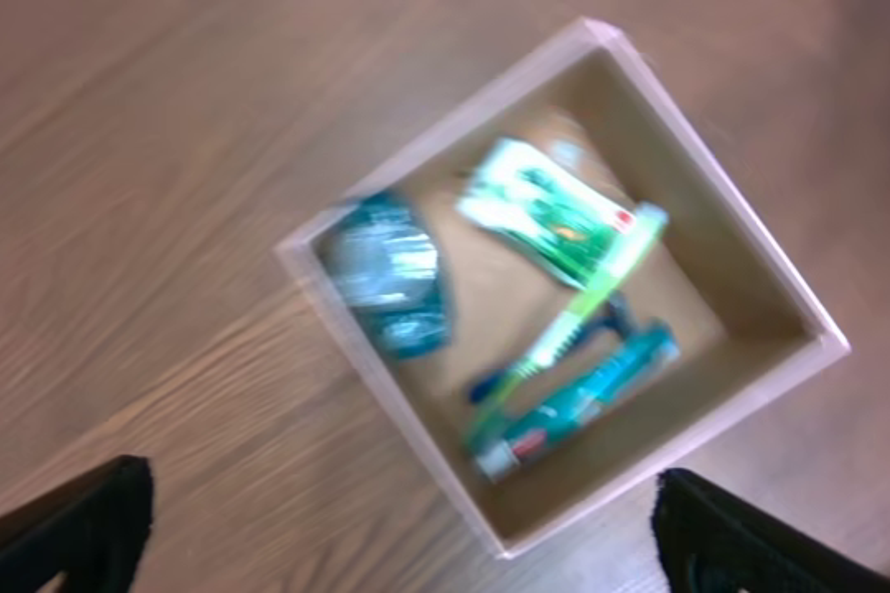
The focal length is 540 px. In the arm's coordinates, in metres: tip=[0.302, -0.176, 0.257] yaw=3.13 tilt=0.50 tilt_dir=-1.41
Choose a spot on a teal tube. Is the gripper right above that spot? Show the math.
Teal tube: pixel (572, 406)
Going straight down, the gripper lands at: (434, 362)
Offset right in the image: about 0.084 m
Offset up in the image: about -0.024 m
Image right, in the arm's axes = (cos(yaw), sin(yaw)) = (cos(3.13), sin(3.13)) = (-1.000, 0.012)
Image up, in the arm's axes = (-sin(yaw), cos(yaw)) = (-0.012, -1.000)
Move = offset right * image right + offset up * image up = 0.084 * (-1.000, 0.012) + (-0.024) * (-0.012, -1.000) = (-0.084, 0.025) m
Goal = tip + move = (0.302, -0.176) + (-0.084, 0.025) = (0.218, -0.151) m
Distance to move = sqrt((-0.084)^2 + 0.025^2) = 0.088 m
Lined up (within 0.02 m)? 0.088 >= 0.02, so no
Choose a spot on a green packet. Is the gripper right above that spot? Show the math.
Green packet: pixel (528, 200)
Going straight down, the gripper lands at: (434, 362)
Offset right in the image: about 0.056 m
Offset up in the image: about 0.102 m
Image right, in the arm's axes = (cos(yaw), sin(yaw)) = (cos(3.13), sin(3.13)) = (-1.000, 0.012)
Image up, in the arm's axes = (-sin(yaw), cos(yaw)) = (-0.012, -1.000)
Move = offset right * image right + offset up * image up = 0.056 * (-1.000, 0.012) + 0.102 * (-0.012, -1.000) = (-0.057, -0.101) m
Goal = tip + move = (0.302, -0.176) + (-0.057, -0.101) = (0.245, -0.277) m
Distance to move = sqrt((-0.057)^2 + (-0.101)^2) = 0.116 m
Lined up (within 0.02 m)? 0.116 >= 0.02, so no
